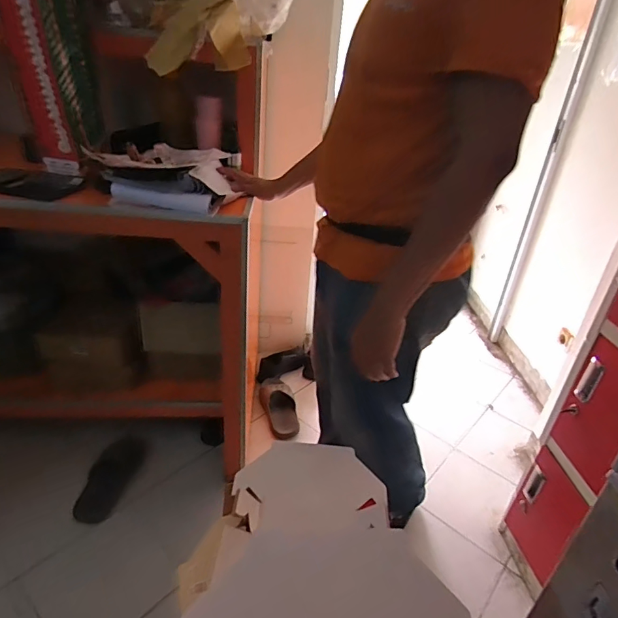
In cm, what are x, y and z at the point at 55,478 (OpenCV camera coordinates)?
(-71.2, 47.6, 127.8)

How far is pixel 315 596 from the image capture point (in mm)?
739

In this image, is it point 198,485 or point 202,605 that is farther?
point 198,485

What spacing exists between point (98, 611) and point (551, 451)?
3.602 feet

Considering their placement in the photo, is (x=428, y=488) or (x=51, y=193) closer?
(x=51, y=193)

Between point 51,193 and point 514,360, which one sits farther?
point 514,360

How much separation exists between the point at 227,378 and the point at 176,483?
373mm

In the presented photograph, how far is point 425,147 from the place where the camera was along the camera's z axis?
0.71 m

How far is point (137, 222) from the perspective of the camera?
93.8cm

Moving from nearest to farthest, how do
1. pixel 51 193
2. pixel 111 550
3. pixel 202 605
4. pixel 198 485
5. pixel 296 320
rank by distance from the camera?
pixel 202 605, pixel 51 193, pixel 111 550, pixel 198 485, pixel 296 320

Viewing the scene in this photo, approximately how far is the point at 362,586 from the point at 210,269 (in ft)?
2.24

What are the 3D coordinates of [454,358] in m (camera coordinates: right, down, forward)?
(0.642, 0.220, 1.943)

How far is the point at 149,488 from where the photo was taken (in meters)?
1.27

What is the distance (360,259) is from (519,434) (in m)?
1.16

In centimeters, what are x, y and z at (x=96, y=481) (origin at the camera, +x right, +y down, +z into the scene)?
(-59.5, 48.4, 127.4)

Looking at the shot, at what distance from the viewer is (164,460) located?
4.358 feet

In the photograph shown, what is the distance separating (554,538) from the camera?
1.05 m

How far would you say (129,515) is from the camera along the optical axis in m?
1.20

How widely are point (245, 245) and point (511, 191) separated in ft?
5.04

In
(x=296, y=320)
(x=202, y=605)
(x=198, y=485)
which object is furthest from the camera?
(x=296, y=320)

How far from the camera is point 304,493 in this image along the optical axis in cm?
82.1

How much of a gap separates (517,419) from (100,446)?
1.42 metres

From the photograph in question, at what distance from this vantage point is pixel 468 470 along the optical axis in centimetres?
142.4
